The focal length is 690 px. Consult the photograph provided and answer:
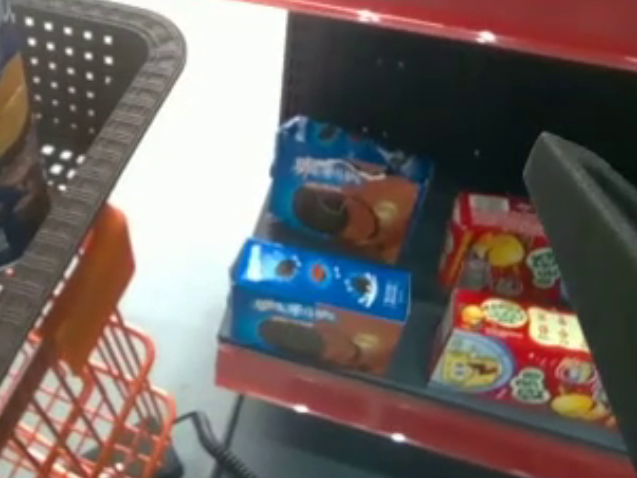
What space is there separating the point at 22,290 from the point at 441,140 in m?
0.494

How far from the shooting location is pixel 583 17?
263 millimetres

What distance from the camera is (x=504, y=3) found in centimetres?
26.4

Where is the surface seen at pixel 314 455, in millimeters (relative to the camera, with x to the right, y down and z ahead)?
(-10, 274, 906)

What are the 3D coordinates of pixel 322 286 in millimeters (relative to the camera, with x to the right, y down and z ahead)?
(1, 33, 500)

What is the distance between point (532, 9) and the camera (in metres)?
0.264

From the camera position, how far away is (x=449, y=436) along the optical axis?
55.9 cm

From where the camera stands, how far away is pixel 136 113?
256 mm

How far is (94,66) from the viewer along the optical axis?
298 millimetres

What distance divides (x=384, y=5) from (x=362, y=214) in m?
0.336

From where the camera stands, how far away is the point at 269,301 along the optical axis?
0.504 m

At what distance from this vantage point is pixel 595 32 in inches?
10.41

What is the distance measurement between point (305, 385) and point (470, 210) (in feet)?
0.624

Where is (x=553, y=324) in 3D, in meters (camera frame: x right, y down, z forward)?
(0.157, 0.058, 0.510)

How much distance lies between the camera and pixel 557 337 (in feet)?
1.650

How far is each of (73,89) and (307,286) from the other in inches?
9.46

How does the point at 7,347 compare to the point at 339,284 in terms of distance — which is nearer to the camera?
the point at 7,347

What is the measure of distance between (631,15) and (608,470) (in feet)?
1.307

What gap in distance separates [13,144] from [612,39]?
0.223 meters
